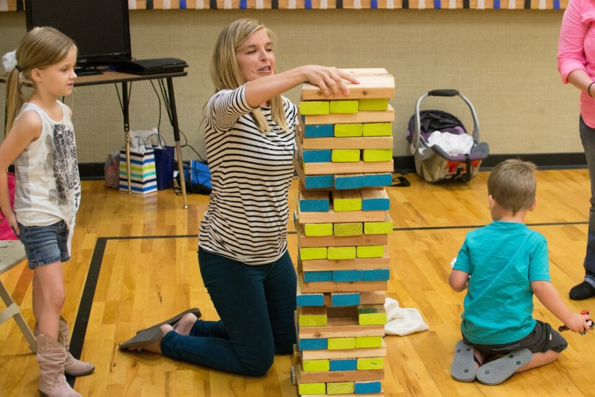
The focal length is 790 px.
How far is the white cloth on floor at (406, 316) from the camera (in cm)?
322.5
